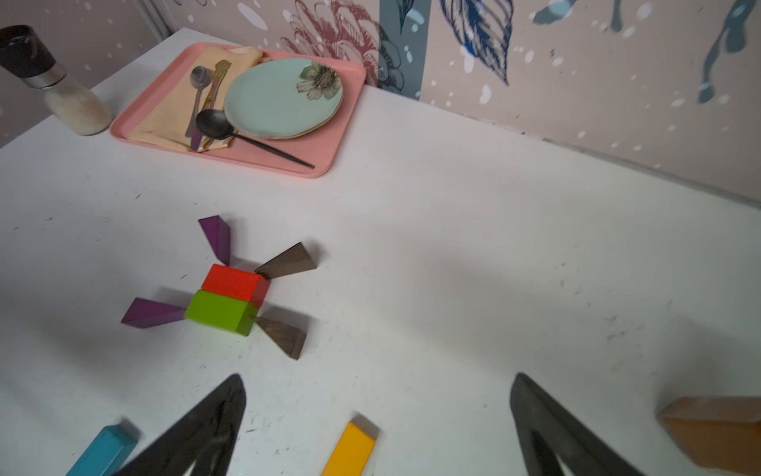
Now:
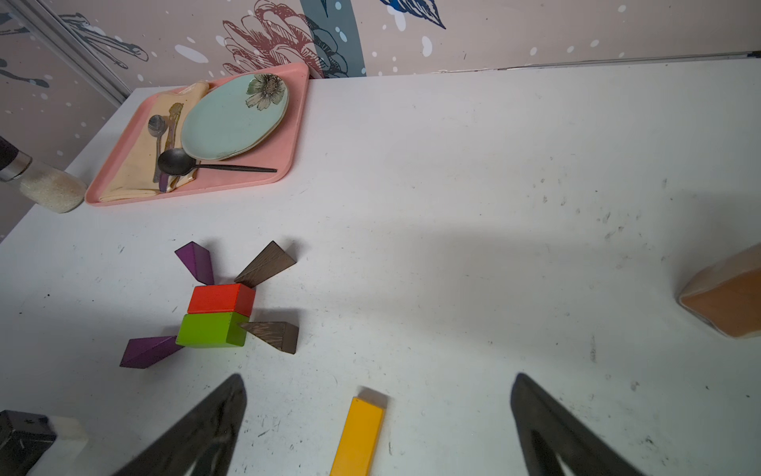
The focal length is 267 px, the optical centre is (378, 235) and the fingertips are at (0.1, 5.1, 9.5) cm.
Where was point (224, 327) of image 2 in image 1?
[236, 315]
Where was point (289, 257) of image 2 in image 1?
[312, 262]
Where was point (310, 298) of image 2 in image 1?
[323, 308]
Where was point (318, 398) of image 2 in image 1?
[312, 411]
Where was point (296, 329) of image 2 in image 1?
[304, 336]
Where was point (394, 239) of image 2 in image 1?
[416, 275]
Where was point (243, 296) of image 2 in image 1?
[259, 288]
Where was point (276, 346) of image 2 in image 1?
[283, 348]
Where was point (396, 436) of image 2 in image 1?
[380, 470]
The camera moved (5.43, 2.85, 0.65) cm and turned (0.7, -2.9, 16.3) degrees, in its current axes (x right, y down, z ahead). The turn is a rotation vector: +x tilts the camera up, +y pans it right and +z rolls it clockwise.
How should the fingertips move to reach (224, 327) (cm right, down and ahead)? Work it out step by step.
In image 1: (236, 315)
Lens distortion: small
Without the rotation = (236, 315) rotated by (-0.7, 2.9, -16.3) degrees = (280, 351)
Parallax in x = 280 − 224 = 56 px
Pixels from centre = 280 − 378 = -98 px
Depth = (focal length × move right − pixels from centre × move ahead) ÷ parallax = (267 × 5.43 − (-98) × 0.65) ÷ 56 = (1449.81 − (-63.7)) ÷ 56 = 1513.51 ÷ 56 = 27.0 cm
Right of the camera ≈ -15.6 cm
Down from the camera ≈ 8.7 cm
Offset = (right, down, depth) − fingertips = (-15.6, 8.7, 27.0) − (0.1, 5.1, 9.5) = (-15.7, 3.6, 17.5) cm
Between the fingers? no
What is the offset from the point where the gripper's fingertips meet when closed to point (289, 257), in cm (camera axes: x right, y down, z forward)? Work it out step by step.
In image 1: (312, 262)
Lens distortion: small
Without the rotation = (312, 262) rotated by (-0.7, 2.9, -16.3) degrees = (336, 280)
Parallax in x = 336 − 289 = 47 px
Pixels from centre = 336 − 378 = -42 px
Depth = (focal length × move right − pixels from centre × move ahead) ÷ parallax = (267 × 5.43 − (-42) × 0.65) ÷ 47 = (1449.81 − (-27.3)) ÷ 47 = 1477.11 ÷ 47 = 31.4 cm
Right of the camera = (x − centre x) × depth ÷ focal length = (289 − 378) × 31.4 ÷ 267 = -10.5 cm
Down from the camera = (y − centre y) × depth ÷ focal length = (257 − 235) × 31.4 ÷ 267 = 2.6 cm
Offset = (right, down, depth) − fingertips = (-10.5, 2.6, 31.4) − (0.1, 5.1, 9.5) = (-10.6, -2.5, 21.9) cm
Between the fingers? no
